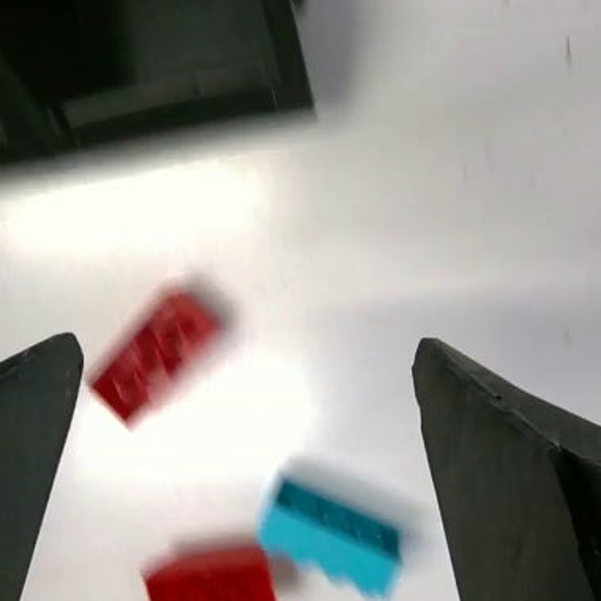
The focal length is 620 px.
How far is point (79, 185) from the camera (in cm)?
31.1
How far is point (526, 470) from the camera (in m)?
0.08
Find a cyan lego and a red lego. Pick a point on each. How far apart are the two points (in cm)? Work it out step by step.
Cyan lego: pixel (330, 532), depth ≈ 27.3 cm
Red lego: pixel (156, 350), depth ≈ 28.9 cm
Gap across the image ≈ 11.2 cm
Depth gap = 28.9 − 27.3 = 1.6 cm
Total distance = √(gap across the image² + depth gap²) = √(11.2² + 1.6²) = 11.3 cm
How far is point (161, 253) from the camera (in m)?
0.31
